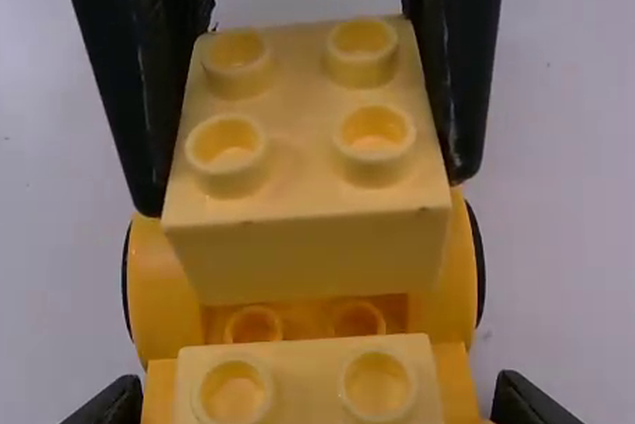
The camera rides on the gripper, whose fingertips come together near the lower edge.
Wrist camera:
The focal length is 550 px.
> What is the full left/right, up/down, forward/back move of the jaws toward the block located at (308, 187)?
[A] 0.2 centimeters left, 4.7 centimeters up, 1.3 centimeters back [B] 0.2 centimeters left, 4.7 centimeters down, 1.3 centimeters back
[A]
